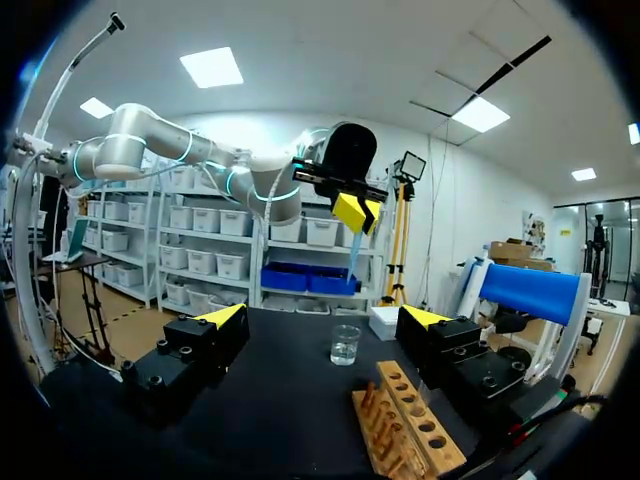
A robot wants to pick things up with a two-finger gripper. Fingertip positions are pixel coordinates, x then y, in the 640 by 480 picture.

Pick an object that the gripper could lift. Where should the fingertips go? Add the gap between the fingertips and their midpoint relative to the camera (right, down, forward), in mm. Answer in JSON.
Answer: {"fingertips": [[327, 340], [362, 344]], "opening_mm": 83, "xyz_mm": [48, 253, 443]}

